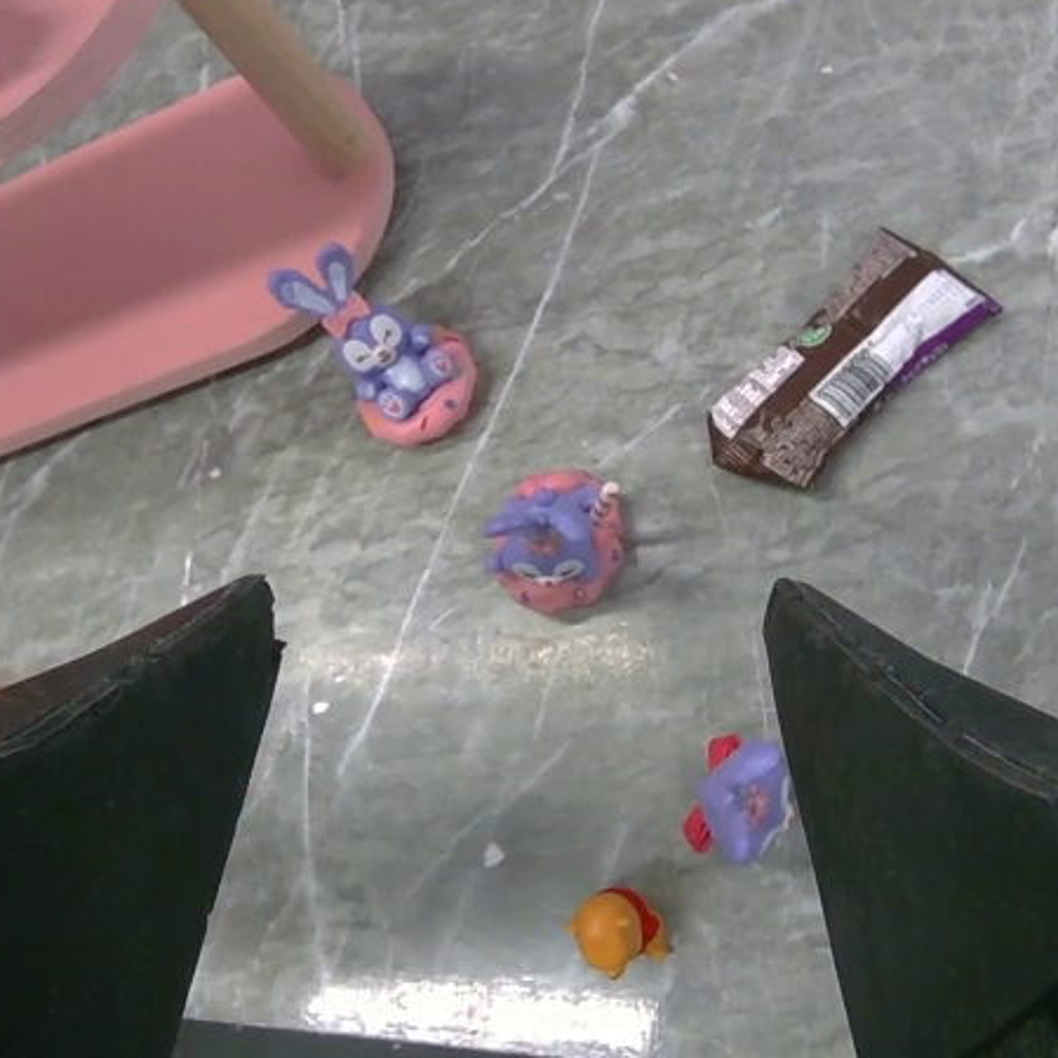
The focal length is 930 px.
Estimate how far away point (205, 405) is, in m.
0.503
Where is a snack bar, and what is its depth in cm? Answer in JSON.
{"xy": [852, 358], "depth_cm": 37.6}
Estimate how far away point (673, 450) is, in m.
0.412
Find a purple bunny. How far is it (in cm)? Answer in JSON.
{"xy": [382, 353], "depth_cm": 42.8}
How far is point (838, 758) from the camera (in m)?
0.111
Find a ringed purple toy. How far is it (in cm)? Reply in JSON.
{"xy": [553, 541], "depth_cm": 35.2}
